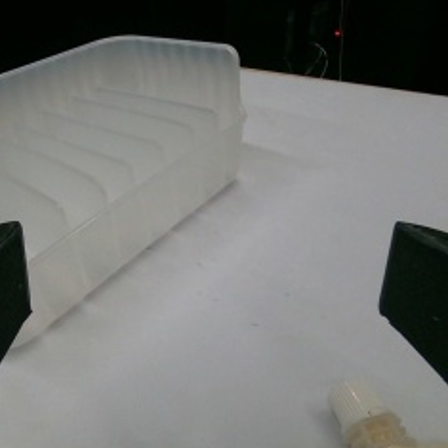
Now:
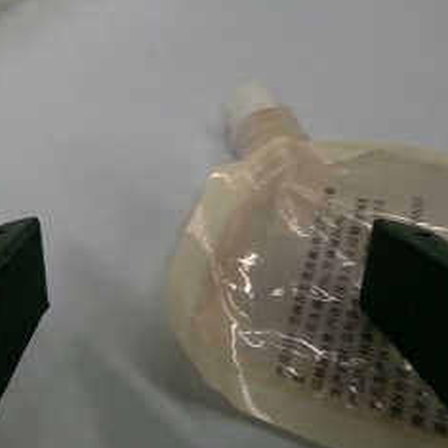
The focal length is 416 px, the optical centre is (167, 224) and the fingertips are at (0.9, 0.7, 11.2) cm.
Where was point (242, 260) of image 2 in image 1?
out of view
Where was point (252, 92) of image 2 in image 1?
[358, 392]
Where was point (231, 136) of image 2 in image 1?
[342, 431]
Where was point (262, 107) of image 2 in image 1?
[370, 413]
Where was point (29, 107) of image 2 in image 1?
[152, 377]
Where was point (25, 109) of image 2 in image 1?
[149, 379]
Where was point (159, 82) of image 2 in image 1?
[263, 356]
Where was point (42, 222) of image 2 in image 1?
out of view
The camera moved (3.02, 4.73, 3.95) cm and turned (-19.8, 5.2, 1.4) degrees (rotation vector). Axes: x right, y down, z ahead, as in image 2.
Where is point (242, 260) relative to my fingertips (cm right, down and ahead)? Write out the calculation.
In image 1: out of view, so can't triangulate
Depth by eye: about 10.8 cm
Right of the camera = (x - centre x) * depth / focal length = (242 - 167) * 10.8 / 416 = 1.9 cm
Down from the camera = (y - centre y) * depth / focal length = (260 - 224) * 10.8 / 416 = 0.9 cm
Offset = (right, down, depth) - fingertips = (1.9, 0.9, 10.8) - (0.9, 0.7, 11.2) = (1.0, 0.2, -0.4) cm
If I closed now, would that point be between the fingertips? yes
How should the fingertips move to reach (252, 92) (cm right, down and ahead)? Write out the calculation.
In image 1: (358, 392)
Lens distortion: small
Corrected for the turn = (358, 392) rotated by (19.8, -5.2, -1.4) degrees = (304, 233)
Disparity in y = 233 - 92 = 141 px
Pixels from centre = 233 - 224 = 9 px
Depth = (focal length * move down - pixels from centre * move ahead) / disparity = (416 * 4.73 - 9 * 3.95) / 141 = (1967.68 - 35.55) / 141 = 1932.13 / 141 = 13.7 cm
Right of the camera = (x - centre x) * depth / focal length = (252 - 167) * 13.7 / 416 = 2.8 cm
Down from the camera = (y - centre y) * depth / focal length = (92 - 224) * 13.7 / 416 = -4.3 cm
Offset = (right, down, depth) - fingertips = (2.8, -4.3, 13.7) - (0.9, 0.7, 11.2) = (1.9, -5.0, 2.5) cm
If I closed now, would that point be between the fingertips? no
